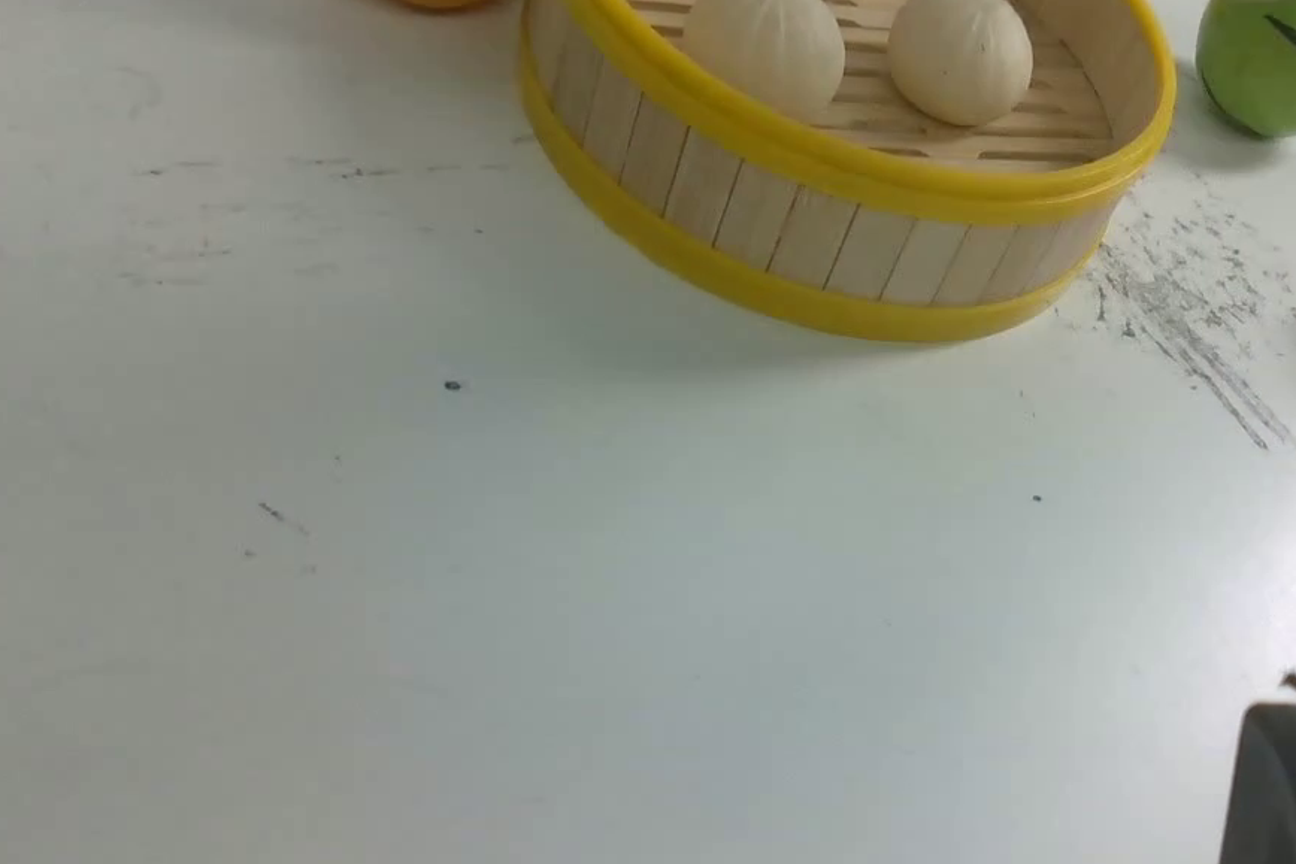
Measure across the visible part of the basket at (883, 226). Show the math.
Physical size: about 21.4 cm
Edges: (533, 126), (1166, 126)
Size in pixels = 1166 - 533 = 633 px
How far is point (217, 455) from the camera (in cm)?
34.2
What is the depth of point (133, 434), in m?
0.338
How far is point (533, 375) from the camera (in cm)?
39.0
